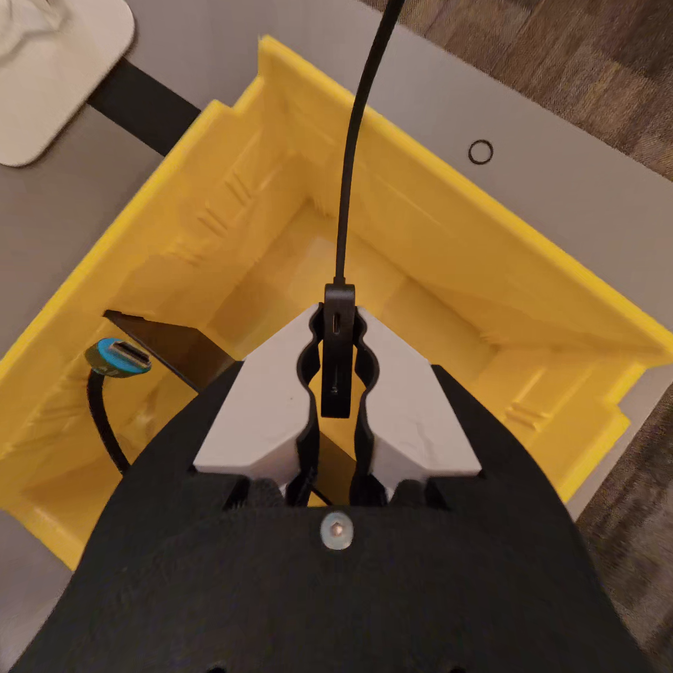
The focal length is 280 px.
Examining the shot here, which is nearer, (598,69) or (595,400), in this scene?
(595,400)

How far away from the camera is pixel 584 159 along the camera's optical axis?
8.29 inches

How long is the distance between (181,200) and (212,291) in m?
0.073

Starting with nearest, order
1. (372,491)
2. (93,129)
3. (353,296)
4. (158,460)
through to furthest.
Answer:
(158,460) → (353,296) → (372,491) → (93,129)

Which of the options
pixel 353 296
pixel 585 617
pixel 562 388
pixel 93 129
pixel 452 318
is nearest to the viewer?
pixel 585 617

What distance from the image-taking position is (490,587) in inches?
1.70

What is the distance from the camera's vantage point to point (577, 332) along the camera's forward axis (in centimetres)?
13.2

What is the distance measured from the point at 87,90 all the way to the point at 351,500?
1.204 ft

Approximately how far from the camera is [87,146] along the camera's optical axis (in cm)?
23.3

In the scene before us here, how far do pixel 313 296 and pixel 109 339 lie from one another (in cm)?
12.6

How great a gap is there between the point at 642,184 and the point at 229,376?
31.0 centimetres

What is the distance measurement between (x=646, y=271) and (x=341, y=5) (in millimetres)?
311

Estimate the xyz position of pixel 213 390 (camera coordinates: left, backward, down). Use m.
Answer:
(0.036, -0.083, 0.016)

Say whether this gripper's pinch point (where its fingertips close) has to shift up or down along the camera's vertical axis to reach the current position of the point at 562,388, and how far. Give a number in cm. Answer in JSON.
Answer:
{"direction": "down", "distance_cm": 4.0}

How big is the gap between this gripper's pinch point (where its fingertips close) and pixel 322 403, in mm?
54

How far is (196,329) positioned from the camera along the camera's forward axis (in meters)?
0.208

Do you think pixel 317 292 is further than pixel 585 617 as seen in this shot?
Yes

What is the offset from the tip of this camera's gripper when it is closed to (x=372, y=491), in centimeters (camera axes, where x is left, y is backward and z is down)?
(-2.1, -1.5, 10.7)

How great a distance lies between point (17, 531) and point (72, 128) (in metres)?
0.331

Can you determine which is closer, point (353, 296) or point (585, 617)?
point (585, 617)

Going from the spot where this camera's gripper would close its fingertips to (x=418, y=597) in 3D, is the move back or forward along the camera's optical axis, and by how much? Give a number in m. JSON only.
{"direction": "back", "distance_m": 0.110}

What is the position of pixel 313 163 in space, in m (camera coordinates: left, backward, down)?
(0.013, -0.169, -0.103)

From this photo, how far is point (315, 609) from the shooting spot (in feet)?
0.135

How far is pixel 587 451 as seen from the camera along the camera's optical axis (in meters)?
0.108

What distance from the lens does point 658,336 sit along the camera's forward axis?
10.5 cm

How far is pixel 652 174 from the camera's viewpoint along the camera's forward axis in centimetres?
20.7

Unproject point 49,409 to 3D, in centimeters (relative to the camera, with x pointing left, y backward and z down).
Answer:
(15.6, -15.3, 4.0)
